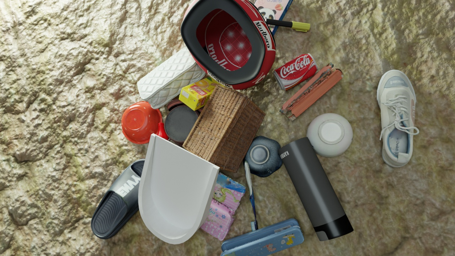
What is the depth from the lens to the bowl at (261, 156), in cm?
84.7
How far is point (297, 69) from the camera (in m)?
0.830
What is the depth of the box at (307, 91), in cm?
85.7
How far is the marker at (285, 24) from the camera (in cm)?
89.3
